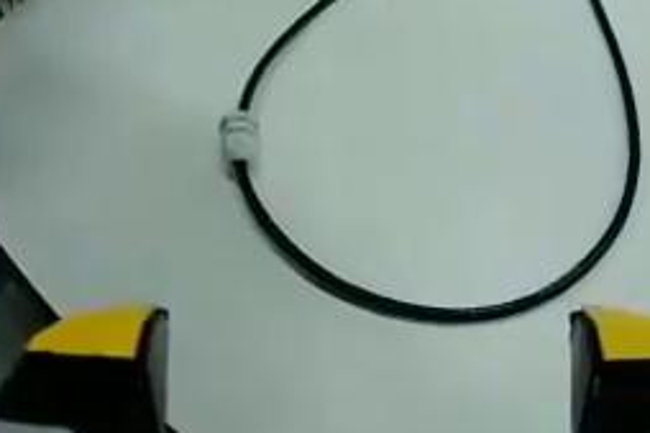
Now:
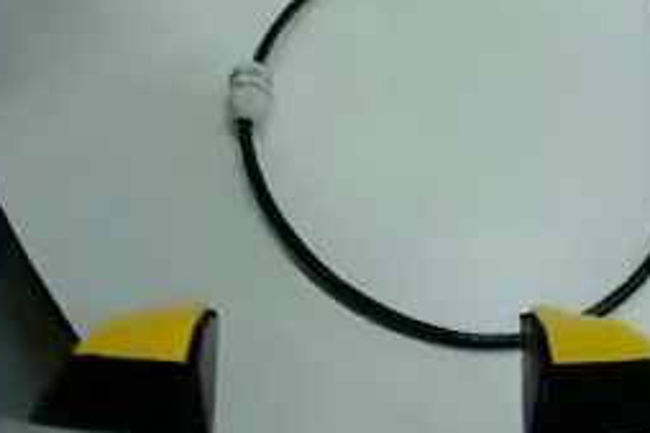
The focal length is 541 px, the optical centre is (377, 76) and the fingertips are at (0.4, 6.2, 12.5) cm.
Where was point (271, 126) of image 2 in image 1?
[264, 164]
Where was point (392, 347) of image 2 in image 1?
[402, 333]
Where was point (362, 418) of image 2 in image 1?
[386, 398]
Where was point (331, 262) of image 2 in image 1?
[338, 271]
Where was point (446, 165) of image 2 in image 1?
[423, 174]
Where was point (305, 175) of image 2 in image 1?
[304, 201]
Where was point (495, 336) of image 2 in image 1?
[489, 308]
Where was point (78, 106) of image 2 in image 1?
[81, 173]
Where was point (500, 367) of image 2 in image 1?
[497, 335]
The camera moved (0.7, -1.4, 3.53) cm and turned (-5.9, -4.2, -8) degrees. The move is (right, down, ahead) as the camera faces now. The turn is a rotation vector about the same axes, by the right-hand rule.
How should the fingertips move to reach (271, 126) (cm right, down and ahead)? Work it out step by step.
In image 1: (264, 164)
Lens distortion: small
Without the rotation = (264, 164) rotated by (5.9, 4.2, 8) degrees = (299, 94)
Shift in y = 94 - 126 = -32 px
Pixels from centre = 94 - 76 = 18 px
Depth = (focal length * move down - pixels from centre * move ahead) / shift = (541 * (-1.4) - 18 * 3.53) / (-32) = (-757.4 - 63.54) / (-32) = -820.94 / (-32) = 25.7 cm
Right of the camera = (x - centre x) * depth / focal length = (271 - 377) * 25.7 / 541 = -5.0 cm
Down from the camera = (y - centre y) * depth / focal length = (126 - 76) * 25.7 / 541 = 2.4 cm
Offset = (right, down, depth) - fingertips = (-5.0, 2.4, 25.7) - (0.4, 6.2, 12.5) = (-5.4, -3.8, 13.2) cm
Is that point where the fingertips would close? no
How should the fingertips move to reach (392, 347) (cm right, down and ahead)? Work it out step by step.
In image 1: (402, 333)
Lens distortion: significant, but it mostly cancels in the depth
Without the rotation = (402, 333) rotated by (5.9, 4.2, 8) degrees = (409, 272)
Shift in y = 272 - 347 = -75 px
Pixels from centre = 272 - 76 = 196 px
Depth = (focal length * move down - pixels from centre * move ahead) / shift = (541 * (-1.4) - 196 * 3.53) / (-75) = (-757.4 - 691.88) / (-75) = -1449.28 / (-75) = 19.3 cm
Right of the camera ~ 0.6 cm
Down from the camera ~ 10.6 cm
Offset = (right, down, depth) - fingertips = (0.6, 10.6, 19.3) - (0.4, 6.2, 12.5) = (0.2, 4.4, 6.8) cm
Is that point where the fingertips would close? no
